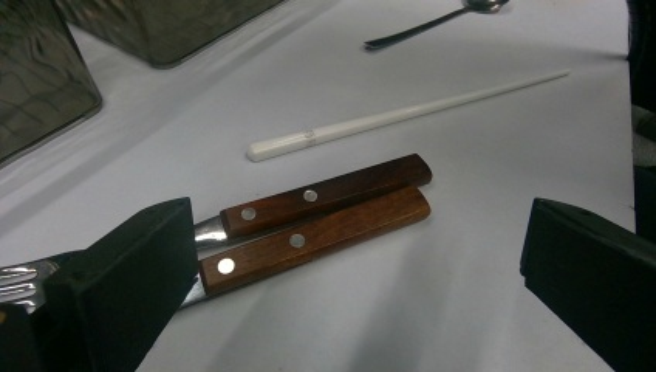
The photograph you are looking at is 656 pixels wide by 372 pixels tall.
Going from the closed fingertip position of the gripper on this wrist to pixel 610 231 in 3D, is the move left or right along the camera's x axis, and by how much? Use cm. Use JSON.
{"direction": "right", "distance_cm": 4.4}

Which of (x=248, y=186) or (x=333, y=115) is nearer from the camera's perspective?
(x=248, y=186)

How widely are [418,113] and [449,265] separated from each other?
97 millimetres

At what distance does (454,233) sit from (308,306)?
76 mm

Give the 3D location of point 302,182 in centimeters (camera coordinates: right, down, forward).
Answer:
(-1.2, -0.2, 16.2)

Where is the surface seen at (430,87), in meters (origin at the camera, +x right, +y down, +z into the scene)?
(0.068, -0.066, 0.223)

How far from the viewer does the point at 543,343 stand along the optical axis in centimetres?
13.1

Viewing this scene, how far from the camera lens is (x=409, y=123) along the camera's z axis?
19.9 cm

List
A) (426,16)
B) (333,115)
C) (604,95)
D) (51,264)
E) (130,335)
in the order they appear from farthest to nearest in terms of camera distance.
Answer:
(426,16)
(604,95)
(333,115)
(51,264)
(130,335)

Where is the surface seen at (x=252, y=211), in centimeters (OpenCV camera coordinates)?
(-3.0, 1.0, 13.6)

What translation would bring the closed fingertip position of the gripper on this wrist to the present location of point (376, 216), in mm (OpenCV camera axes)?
(11, 5, 30)

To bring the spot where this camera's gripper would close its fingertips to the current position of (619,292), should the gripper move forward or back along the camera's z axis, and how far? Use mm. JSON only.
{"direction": "back", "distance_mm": 55}

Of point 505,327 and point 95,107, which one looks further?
point 95,107

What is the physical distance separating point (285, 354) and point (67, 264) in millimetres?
79

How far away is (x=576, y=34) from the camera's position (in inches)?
11.93

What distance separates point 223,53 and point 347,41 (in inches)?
3.49

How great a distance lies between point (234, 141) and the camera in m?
0.172

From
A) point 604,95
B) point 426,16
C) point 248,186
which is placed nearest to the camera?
point 248,186

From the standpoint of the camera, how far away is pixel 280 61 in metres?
0.219

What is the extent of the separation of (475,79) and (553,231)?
0.196m

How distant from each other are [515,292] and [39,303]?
177 millimetres

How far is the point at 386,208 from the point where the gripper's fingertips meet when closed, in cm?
3.7

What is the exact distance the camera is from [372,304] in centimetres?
13.1

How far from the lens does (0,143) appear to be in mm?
140

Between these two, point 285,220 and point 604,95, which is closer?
point 285,220

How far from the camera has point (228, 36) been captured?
22.7cm

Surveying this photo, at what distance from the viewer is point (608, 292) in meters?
0.060
